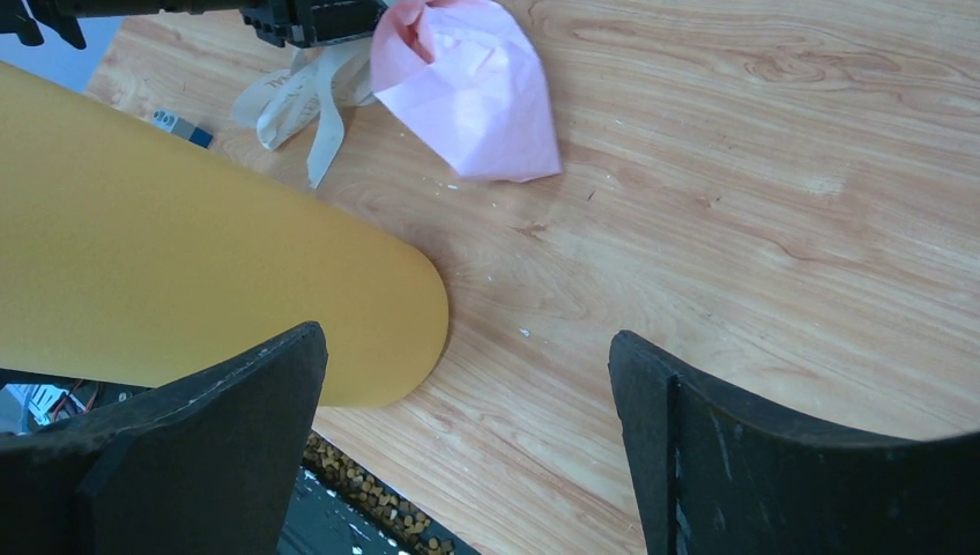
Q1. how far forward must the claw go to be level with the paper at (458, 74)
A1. 22.0 centimeters

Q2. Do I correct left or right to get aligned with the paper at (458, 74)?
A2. Left

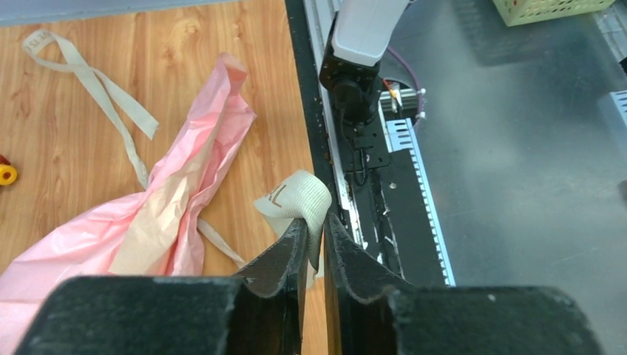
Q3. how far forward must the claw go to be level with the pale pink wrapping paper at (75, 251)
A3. 8.3 centimeters

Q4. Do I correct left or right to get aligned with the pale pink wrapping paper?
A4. Left

